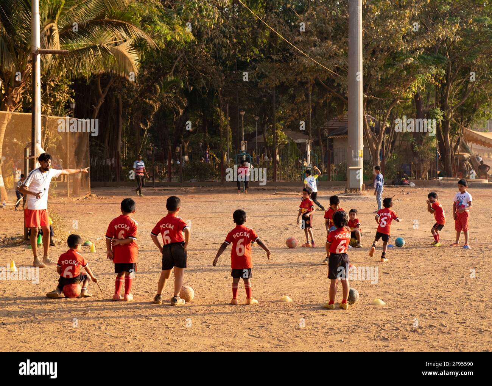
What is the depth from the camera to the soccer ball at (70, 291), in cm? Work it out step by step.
Opposite edges: (62, 291), (81, 291)
Actual size across the view ≈ 24.8 cm
Size in pixels = 81 - 62 = 19 px
Focal length ≈ 610 px
Depth = focal length × actual size / size in pixels = 610 × 24.8 / 19 = 796.2 cm
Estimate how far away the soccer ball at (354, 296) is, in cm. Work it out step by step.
Opposite edges: (354, 288), (351, 304)
Actual size across the view ≈ 20.7 cm
Size in pixels = √((354 - 351)² + (304 - 288)²) = 16 px
Depth = focal length × actual size / size in pixels = 610 × 20.7 / 16 = 789.2 cm
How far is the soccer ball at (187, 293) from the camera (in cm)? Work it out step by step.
Opposite edges: (187, 285), (187, 302)
Actual size across the view ≈ 22.3 cm
Size in pixels = 302 - 285 = 17 px
Depth = focal length × actual size / size in pixels = 610 × 22.3 / 17 = 800.2 cm
